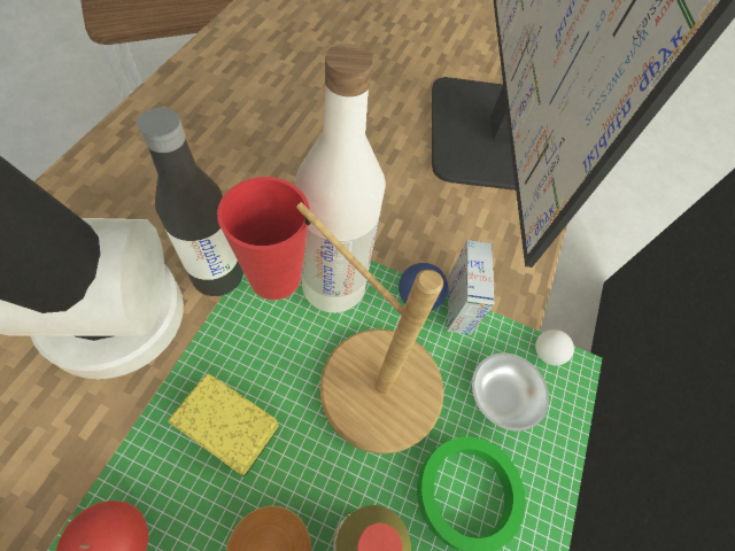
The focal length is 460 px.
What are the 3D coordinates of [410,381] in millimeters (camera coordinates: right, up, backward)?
(46, -113, -485)

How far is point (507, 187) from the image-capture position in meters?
0.645

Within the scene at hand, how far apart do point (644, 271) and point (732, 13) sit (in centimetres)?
107.1

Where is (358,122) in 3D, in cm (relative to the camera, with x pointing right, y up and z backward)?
(-0.6, 10.7, -31.8)

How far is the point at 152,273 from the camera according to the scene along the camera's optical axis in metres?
0.449

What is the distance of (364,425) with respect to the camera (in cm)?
45.8

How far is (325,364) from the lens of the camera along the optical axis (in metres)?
0.488

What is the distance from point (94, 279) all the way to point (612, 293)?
132.3 centimetres

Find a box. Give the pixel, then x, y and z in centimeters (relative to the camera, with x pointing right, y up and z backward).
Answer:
[470,287], at (10.5, -1.2, -46.9)

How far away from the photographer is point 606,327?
1.257 metres

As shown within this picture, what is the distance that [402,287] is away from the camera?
512 millimetres

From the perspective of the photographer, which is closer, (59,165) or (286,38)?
(59,165)

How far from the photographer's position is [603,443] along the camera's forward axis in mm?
1023

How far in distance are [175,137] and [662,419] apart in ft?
3.092

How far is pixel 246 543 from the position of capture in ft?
1.178

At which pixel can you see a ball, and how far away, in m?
(555, 347), 0.495 m

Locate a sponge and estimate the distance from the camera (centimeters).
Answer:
(225, 424), 42.8 centimeters

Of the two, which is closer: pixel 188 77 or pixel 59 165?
pixel 59 165

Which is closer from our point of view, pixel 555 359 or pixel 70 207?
pixel 555 359

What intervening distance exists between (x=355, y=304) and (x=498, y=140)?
34.5 cm

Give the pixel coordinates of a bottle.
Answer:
(341, 185)
